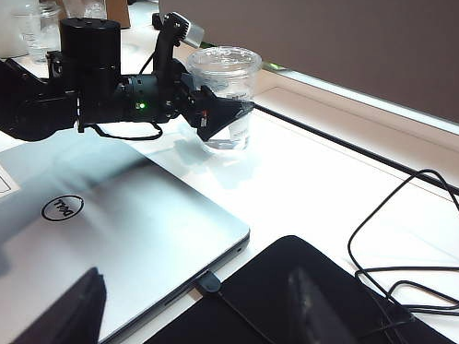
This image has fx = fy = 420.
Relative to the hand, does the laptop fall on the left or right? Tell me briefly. Left, as far as I can tell.
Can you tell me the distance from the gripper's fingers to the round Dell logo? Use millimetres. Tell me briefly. Something like 376 mm.
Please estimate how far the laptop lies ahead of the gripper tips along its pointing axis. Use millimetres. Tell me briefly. Still 260 mm.
